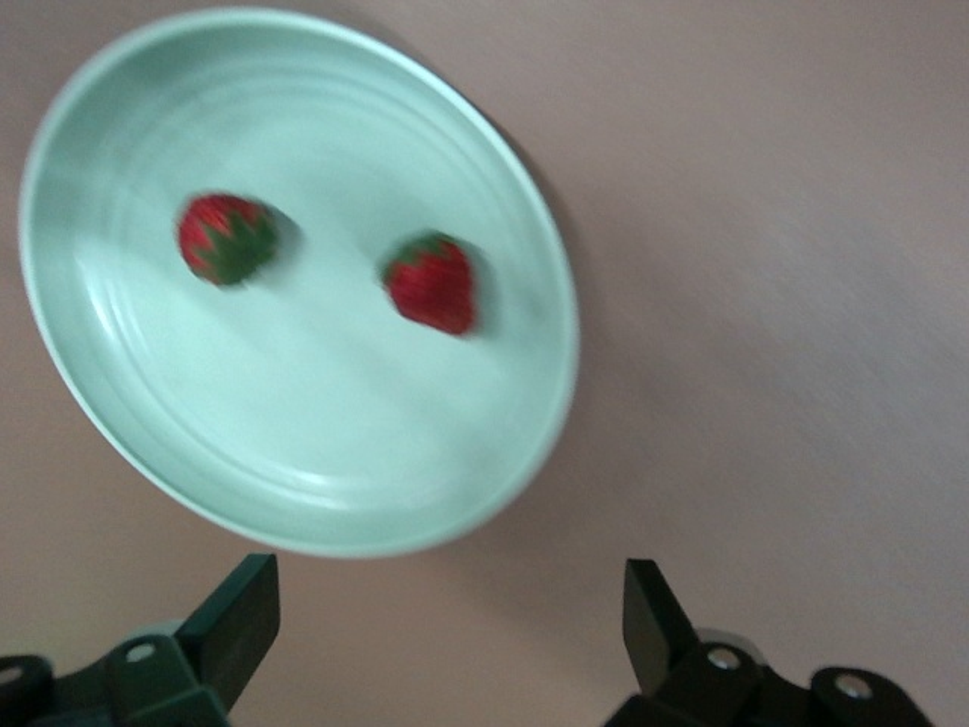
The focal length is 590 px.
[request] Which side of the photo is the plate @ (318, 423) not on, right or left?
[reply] right
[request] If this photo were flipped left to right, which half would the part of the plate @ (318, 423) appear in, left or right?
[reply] right
